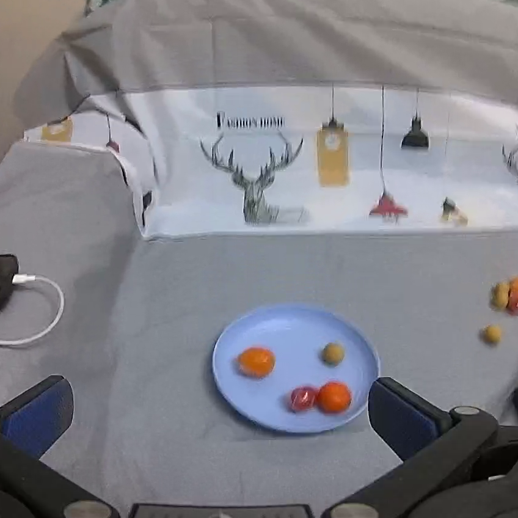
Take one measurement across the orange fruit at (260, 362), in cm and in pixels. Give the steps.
Real size ~ 4.4 cm
Opposite edges: (237, 362), (275, 362)
Apparent size = 275 - 237 = 38 px
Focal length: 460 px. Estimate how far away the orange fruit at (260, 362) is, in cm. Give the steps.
Depth = focal length * real size / apparent size = 460 * 4.4 / 38 = 53.3 cm
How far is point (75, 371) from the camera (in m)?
0.440
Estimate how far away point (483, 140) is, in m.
0.789
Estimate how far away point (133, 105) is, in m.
0.785
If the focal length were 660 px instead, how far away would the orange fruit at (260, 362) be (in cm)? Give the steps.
Depth = focal length * real size / apparent size = 660 * 4.4 / 38 = 76.4 cm
